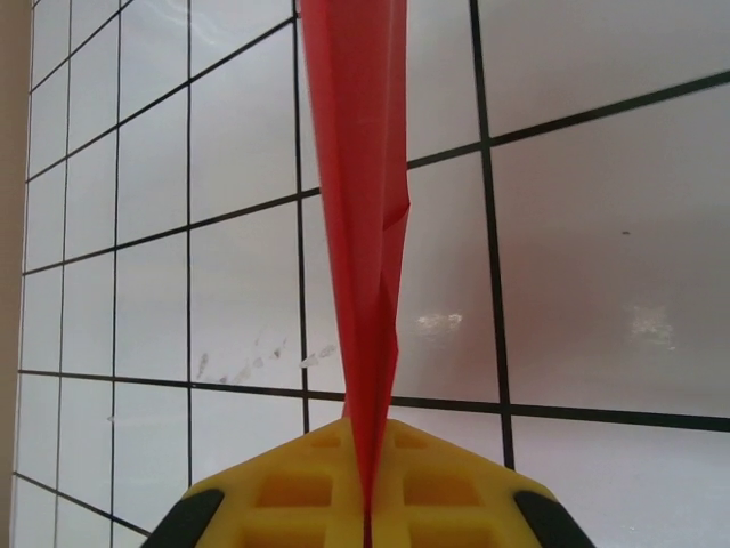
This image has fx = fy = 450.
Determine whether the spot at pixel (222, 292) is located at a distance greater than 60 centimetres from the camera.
no
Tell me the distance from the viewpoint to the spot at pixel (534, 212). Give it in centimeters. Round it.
16
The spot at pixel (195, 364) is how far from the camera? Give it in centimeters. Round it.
28
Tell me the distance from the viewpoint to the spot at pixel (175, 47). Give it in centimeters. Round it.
32
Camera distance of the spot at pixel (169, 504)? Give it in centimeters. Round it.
29
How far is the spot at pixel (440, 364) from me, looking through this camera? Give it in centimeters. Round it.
18
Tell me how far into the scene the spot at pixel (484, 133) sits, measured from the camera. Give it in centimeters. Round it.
17
